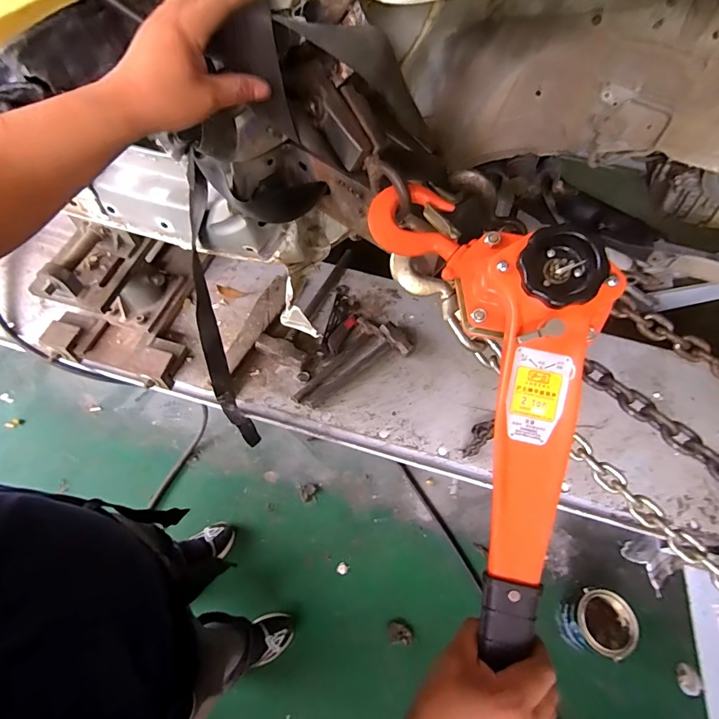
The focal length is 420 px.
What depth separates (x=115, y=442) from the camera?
152.0cm

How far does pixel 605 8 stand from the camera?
580mm

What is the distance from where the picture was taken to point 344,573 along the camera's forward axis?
4.375ft

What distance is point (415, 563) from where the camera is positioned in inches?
53.42

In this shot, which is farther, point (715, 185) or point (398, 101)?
point (715, 185)

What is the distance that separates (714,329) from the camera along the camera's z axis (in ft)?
5.017

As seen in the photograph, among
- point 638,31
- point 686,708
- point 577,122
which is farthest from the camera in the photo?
point 686,708

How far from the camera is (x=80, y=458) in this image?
4.876 ft

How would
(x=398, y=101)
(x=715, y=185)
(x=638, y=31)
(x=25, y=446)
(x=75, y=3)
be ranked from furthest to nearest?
(x=25, y=446), (x=75, y=3), (x=715, y=185), (x=638, y=31), (x=398, y=101)

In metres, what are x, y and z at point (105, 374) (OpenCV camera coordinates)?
(-0.694, 0.040, 1.157)

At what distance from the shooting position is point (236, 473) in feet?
4.783

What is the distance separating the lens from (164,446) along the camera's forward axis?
4.938ft

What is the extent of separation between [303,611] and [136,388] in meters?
0.993

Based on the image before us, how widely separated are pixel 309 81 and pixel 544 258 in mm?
339

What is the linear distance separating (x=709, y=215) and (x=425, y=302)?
26.00 inches

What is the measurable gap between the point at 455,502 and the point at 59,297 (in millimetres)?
1250

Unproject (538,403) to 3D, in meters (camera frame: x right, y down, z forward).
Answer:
(0.171, 0.042, 0.404)

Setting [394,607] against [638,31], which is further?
[394,607]

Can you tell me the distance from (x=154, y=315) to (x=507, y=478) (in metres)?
1.002

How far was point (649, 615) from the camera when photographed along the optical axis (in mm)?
1365

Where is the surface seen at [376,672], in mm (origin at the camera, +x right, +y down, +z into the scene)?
(46, 865, 1172)

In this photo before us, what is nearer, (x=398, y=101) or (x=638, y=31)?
(x=398, y=101)

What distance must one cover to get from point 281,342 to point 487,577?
2.635 ft
